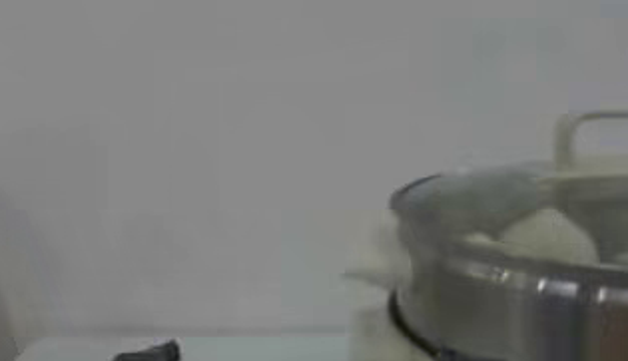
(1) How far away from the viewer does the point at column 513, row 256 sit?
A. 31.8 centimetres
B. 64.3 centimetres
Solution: A.
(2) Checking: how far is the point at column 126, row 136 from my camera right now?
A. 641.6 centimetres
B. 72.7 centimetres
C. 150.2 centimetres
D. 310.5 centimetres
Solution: B.
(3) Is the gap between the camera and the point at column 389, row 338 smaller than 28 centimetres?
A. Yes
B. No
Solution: B.
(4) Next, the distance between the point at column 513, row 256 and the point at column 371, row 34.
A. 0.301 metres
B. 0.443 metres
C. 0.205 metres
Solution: B.
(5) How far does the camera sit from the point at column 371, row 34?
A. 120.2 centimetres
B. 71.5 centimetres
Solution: B.
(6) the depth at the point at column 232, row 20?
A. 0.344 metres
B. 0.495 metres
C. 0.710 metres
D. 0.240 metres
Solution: C.
